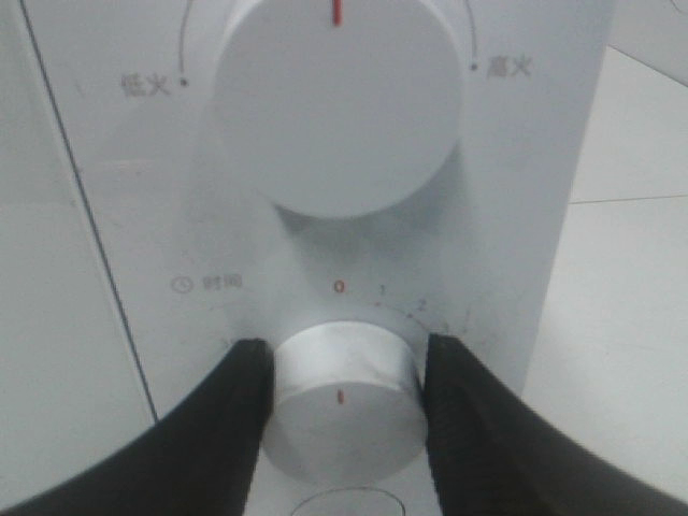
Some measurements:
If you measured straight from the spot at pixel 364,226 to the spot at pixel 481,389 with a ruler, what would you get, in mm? 37 mm.
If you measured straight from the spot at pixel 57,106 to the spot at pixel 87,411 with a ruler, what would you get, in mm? 76 mm.
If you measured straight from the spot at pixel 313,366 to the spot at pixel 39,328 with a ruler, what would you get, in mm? 59 mm.
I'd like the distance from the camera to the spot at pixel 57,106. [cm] 9.0 cm.
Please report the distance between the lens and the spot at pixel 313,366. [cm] 11.2 cm.
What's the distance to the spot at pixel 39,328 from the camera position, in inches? 4.5 in.
